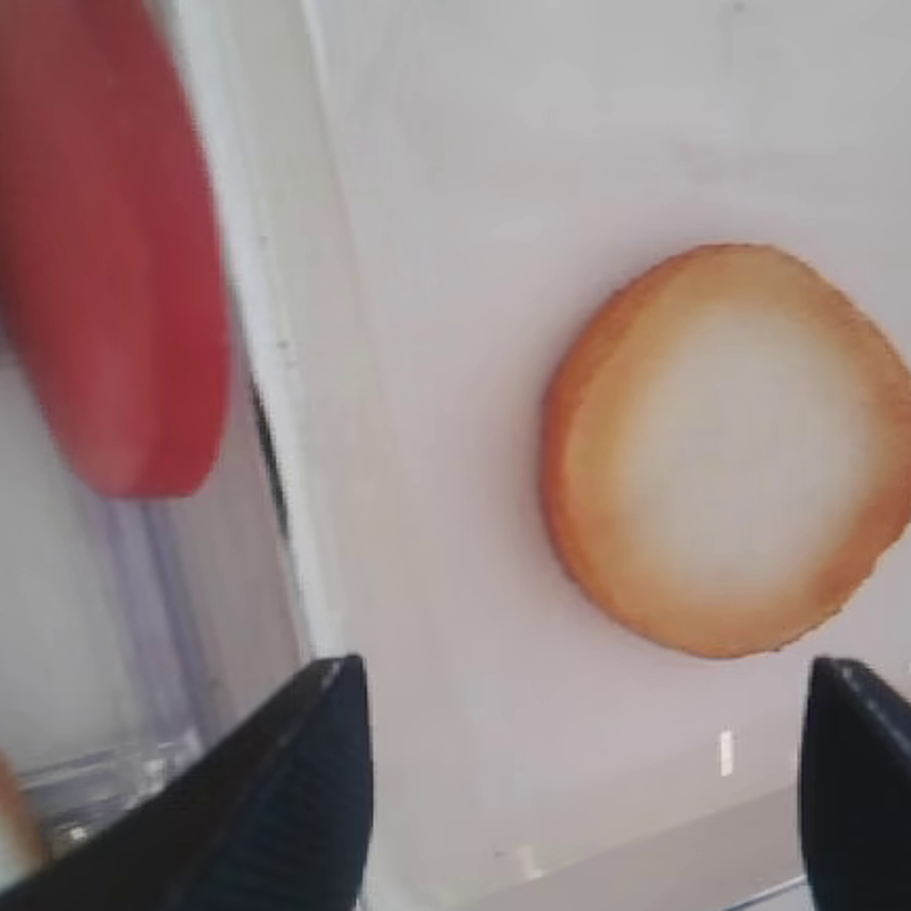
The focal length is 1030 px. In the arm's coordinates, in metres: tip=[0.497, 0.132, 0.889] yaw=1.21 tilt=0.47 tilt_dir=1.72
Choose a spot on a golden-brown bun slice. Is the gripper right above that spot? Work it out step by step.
Golden-brown bun slice: pixel (732, 416)
Where the gripper would land: (372, 522)
Gap right in the image ≈ 0.079 m
Gap up in the image ≈ 0.021 m
Image right, in the arm's axes = (cos(yaw), sin(yaw)) = (cos(1.21), sin(1.21)) = (0.353, 0.936)
Image up, in the arm's axes = (-sin(yaw), cos(yaw)) = (-0.936, 0.353)
Move = gap right × image right + gap up × image up = 0.079 × (0.353, 0.936) + 0.021 × (-0.936, 0.353) = (0.008, 0.081) m
Target = tip + move = (0.497, 0.132) + (0.008, 0.081) = (0.505, 0.213) m
Distance to move = √(0.008² + 0.081²) = 0.081 m
Lined up (within 0.02 m)? 0.081 ≥ 0.02, so no
